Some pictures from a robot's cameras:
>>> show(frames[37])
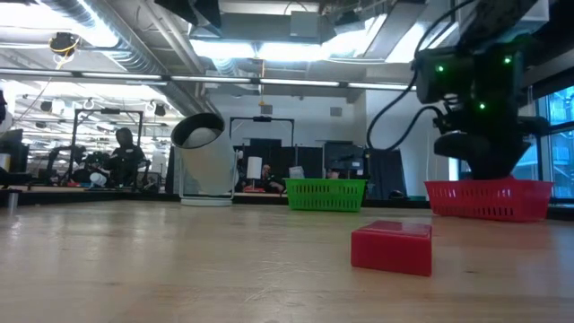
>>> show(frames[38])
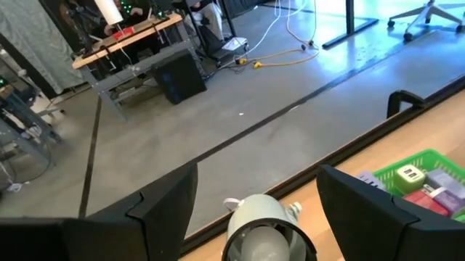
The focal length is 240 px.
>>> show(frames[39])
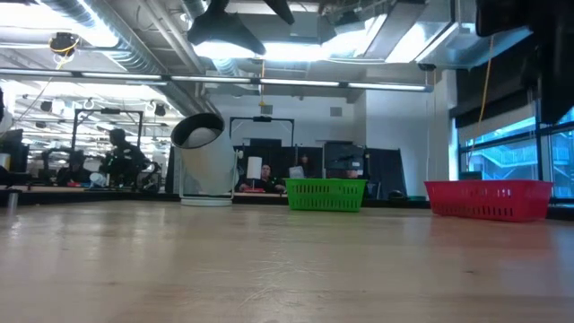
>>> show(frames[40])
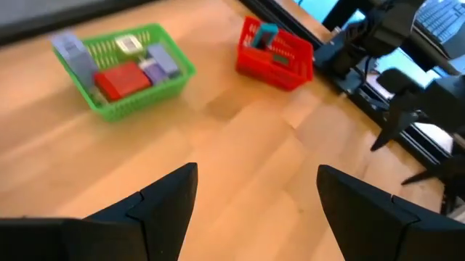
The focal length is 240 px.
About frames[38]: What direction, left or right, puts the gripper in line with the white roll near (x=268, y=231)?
Right
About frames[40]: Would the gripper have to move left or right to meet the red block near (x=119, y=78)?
Left
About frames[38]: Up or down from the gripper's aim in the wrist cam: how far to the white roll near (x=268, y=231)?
Down: 157 millimetres
